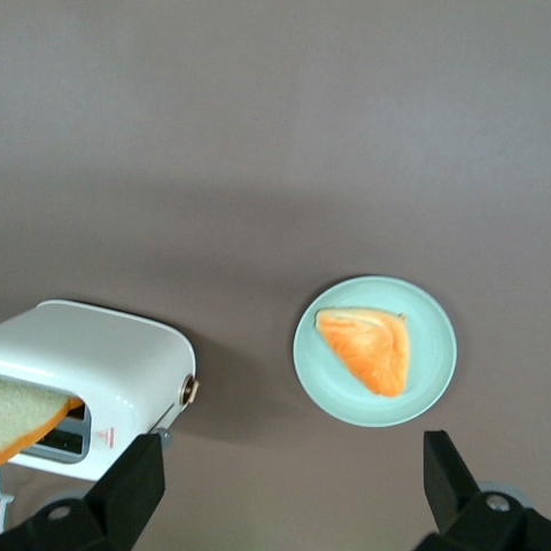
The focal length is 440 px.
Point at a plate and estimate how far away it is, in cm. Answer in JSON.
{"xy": [332, 387], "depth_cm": 57.9}
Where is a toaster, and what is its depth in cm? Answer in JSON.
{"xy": [127, 364], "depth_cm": 47.1}
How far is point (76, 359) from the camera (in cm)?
45.4
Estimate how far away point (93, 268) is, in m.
0.57
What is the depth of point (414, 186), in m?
0.52
